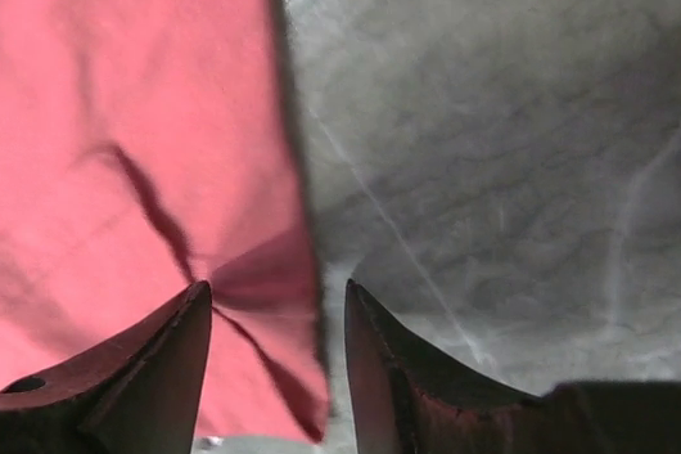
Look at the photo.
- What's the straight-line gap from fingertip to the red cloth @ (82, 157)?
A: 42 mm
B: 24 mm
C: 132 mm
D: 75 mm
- D
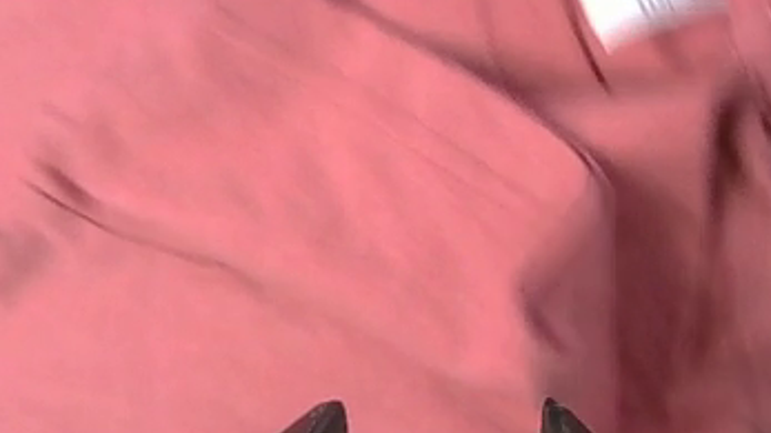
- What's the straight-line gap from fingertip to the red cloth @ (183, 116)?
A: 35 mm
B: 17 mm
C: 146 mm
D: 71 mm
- C
